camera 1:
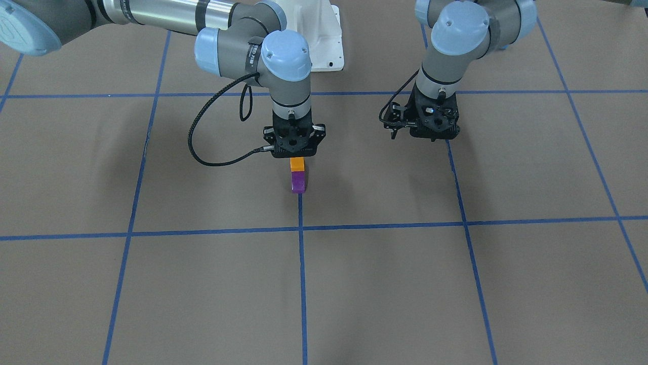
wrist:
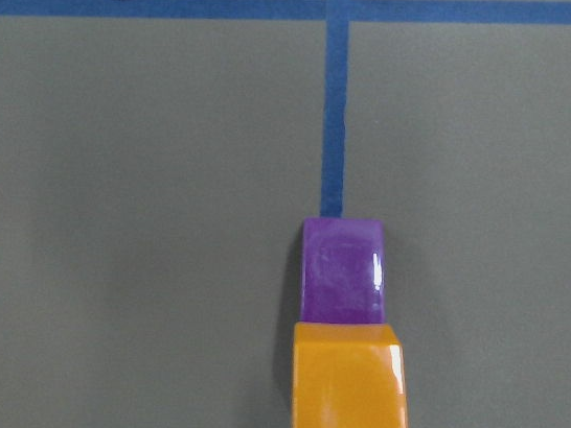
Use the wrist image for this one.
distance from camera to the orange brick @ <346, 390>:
14 centimeters.
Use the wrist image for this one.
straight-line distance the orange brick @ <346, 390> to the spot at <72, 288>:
14 centimeters.
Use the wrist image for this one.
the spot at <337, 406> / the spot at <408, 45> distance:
15 centimeters.
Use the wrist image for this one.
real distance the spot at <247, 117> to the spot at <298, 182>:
4 centimeters.
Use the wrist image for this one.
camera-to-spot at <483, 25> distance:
21 centimeters.
